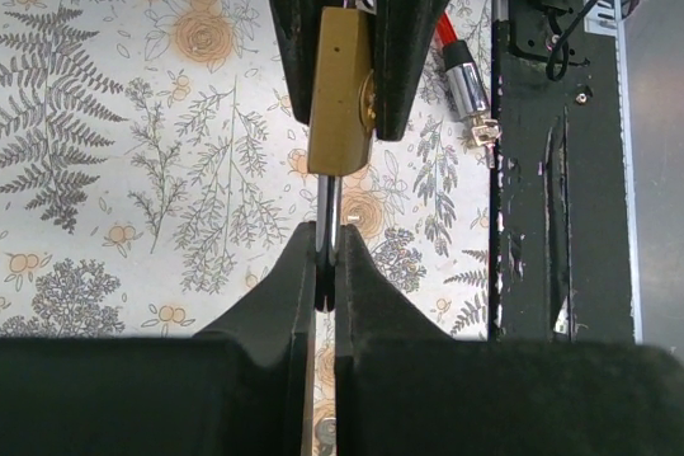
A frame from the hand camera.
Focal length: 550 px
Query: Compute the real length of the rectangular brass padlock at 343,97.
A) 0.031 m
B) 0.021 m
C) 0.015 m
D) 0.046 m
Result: A
